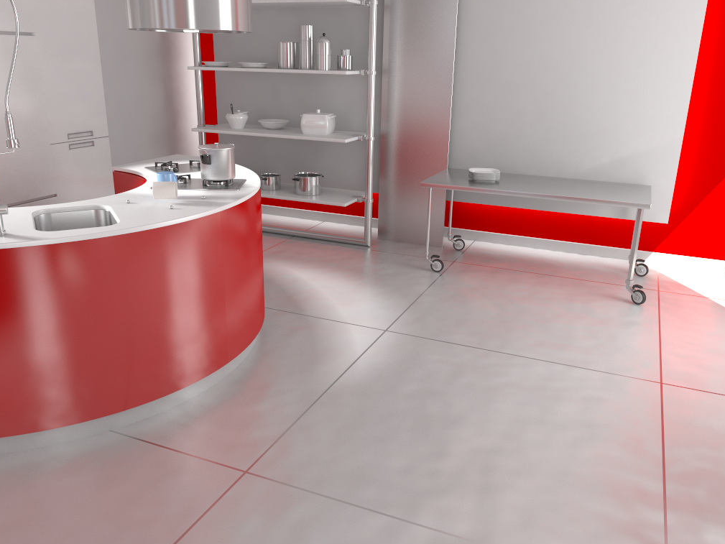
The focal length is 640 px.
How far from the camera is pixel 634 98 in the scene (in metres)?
4.62

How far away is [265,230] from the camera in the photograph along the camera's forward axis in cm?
580

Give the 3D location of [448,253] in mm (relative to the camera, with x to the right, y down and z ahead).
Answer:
(719, -155, 5312)

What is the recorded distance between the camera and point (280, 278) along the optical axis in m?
4.63

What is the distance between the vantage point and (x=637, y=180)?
4761mm

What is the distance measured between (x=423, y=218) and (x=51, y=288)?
11.6 ft

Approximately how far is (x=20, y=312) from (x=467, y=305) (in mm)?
2688

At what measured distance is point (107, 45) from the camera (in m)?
5.21

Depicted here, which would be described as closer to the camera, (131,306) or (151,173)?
(131,306)

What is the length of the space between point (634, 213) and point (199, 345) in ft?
11.4

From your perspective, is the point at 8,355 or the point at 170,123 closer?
the point at 8,355

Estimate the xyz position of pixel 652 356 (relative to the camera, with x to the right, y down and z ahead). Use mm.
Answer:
(1599, 468, 3522)

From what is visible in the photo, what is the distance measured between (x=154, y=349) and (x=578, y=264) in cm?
356

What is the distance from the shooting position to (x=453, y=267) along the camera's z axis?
16.2 ft

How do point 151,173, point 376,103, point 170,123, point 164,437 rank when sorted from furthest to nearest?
point 170,123 > point 376,103 > point 151,173 > point 164,437

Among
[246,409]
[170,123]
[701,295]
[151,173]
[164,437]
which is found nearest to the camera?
[164,437]

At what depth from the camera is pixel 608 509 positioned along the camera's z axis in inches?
91.0

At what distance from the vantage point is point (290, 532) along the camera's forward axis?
7.13 ft

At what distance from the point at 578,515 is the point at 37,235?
2243mm

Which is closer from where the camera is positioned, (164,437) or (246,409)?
(164,437)

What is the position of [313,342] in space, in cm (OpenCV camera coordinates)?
(-28, 40, 361)

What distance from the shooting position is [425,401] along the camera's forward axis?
302 centimetres

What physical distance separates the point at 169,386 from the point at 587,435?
6.06 ft
